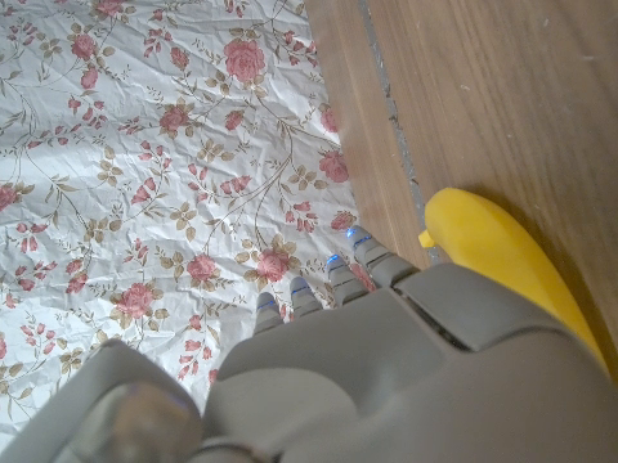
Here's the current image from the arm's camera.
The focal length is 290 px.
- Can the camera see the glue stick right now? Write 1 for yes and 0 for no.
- 0
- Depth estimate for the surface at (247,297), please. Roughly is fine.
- Roughly 490 mm from the viewpoint.
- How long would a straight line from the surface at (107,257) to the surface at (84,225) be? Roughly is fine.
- Best guess: 78 mm.
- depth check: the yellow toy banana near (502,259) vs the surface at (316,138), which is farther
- the surface at (316,138)
